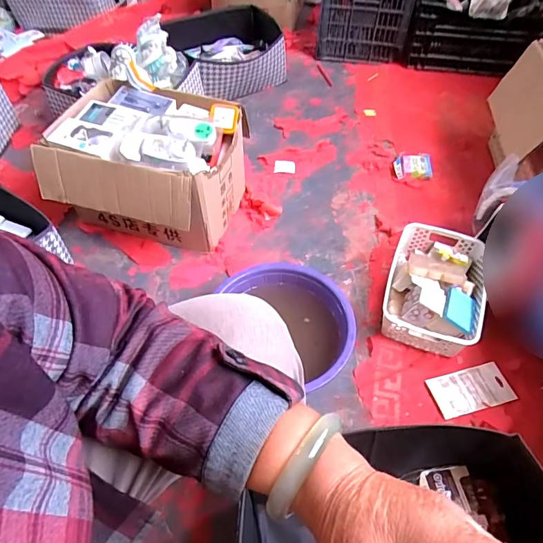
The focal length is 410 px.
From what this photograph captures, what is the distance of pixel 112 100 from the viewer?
3.365 feet

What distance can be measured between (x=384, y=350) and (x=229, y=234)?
1.661 feet

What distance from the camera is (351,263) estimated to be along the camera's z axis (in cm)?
102.9

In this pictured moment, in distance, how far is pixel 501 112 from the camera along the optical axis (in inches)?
44.57

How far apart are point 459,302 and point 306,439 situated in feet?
2.39

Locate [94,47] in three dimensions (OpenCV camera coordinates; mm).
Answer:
(-634, -805, 1458)

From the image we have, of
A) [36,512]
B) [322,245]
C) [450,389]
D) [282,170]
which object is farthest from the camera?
[282,170]

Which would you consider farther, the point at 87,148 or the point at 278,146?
the point at 278,146

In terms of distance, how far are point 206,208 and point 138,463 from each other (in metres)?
0.68

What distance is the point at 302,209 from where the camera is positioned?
1163 mm

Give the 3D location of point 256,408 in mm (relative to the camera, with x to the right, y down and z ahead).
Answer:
(-10, 88, 260)

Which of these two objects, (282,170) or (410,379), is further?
(282,170)

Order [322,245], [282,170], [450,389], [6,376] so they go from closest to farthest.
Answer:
[6,376] → [450,389] → [322,245] → [282,170]

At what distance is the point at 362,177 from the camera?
1.24 meters

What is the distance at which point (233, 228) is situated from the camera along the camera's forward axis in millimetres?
1123

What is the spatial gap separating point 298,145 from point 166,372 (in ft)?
3.81

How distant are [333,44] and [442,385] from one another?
4.530 ft

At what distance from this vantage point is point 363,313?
0.94 metres

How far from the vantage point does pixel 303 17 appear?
2.04 meters

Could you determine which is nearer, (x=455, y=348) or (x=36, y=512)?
(x=36, y=512)

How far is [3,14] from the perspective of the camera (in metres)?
2.15

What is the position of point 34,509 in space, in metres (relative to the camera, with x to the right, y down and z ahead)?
(-0.124, 0.124, 0.212)

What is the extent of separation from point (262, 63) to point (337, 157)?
1.342ft
